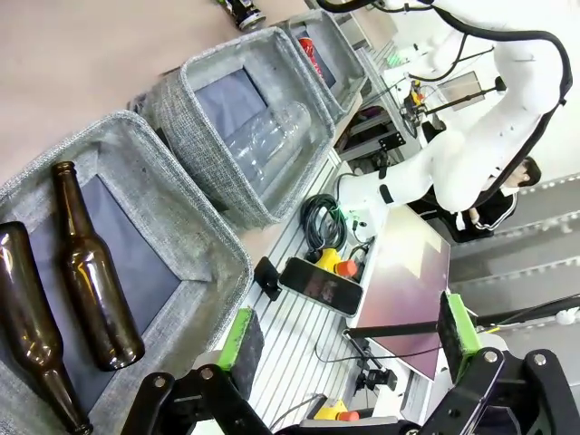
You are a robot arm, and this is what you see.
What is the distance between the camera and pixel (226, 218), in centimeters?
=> approx. 41.7 centimeters
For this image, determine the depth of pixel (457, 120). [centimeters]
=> approx. 263.8 centimeters
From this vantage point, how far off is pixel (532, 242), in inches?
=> approx. 103.5 inches
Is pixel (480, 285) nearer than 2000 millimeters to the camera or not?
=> no
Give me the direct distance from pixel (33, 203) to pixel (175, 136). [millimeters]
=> approx. 166 millimeters
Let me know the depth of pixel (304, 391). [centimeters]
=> approx. 66.9 centimeters
